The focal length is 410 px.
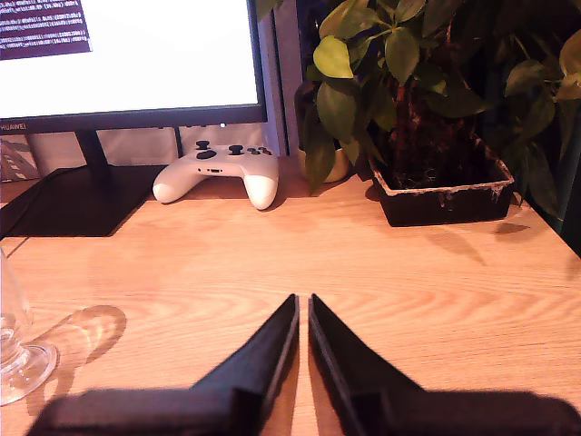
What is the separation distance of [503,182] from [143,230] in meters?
0.38

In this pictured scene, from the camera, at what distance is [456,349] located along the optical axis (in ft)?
0.91

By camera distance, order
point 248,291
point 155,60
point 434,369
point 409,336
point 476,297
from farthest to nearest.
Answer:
1. point 155,60
2. point 248,291
3. point 476,297
4. point 409,336
5. point 434,369

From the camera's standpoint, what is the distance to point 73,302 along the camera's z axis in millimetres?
362

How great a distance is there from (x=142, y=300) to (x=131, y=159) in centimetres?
34.4

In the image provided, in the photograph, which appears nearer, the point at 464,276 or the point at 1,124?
the point at 464,276

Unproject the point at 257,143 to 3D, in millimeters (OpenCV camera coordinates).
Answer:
(-54, -103, 575)

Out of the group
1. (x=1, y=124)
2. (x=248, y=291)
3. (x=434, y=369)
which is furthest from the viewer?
(x=1, y=124)

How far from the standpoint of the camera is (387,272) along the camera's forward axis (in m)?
0.35

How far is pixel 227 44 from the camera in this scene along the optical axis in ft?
1.19

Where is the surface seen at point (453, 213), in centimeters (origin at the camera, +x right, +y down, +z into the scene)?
(15.5, -0.5, 40.7)

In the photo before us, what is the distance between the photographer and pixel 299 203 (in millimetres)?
477

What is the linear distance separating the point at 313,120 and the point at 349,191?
95mm

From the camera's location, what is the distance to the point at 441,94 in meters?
0.38

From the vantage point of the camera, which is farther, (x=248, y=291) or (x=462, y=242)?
(x=462, y=242)

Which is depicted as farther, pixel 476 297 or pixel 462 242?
pixel 462 242

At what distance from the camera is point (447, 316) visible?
305 mm

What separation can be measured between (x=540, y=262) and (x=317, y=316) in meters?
0.31

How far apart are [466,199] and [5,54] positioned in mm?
471

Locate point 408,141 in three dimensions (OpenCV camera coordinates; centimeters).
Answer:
(12.3, -8.4, 45.0)

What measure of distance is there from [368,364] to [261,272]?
0.953ft

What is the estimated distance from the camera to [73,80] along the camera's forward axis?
406 mm

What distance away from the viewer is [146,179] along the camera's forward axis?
564mm
